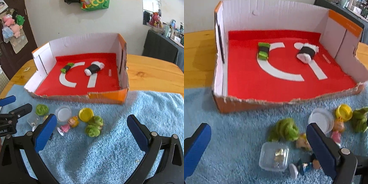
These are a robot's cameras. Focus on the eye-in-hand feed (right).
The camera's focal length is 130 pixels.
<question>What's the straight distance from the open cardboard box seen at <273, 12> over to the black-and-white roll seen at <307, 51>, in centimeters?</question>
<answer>12.3</answer>
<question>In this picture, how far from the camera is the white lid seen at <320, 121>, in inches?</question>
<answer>7.4</answer>
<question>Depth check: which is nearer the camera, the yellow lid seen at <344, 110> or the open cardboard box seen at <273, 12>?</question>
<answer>yellow lid</answer>
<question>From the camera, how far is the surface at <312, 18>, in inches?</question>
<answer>11.7</answer>
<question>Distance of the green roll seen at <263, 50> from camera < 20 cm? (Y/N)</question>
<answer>N.</answer>
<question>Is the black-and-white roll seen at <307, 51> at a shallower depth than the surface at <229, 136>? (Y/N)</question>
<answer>N.</answer>
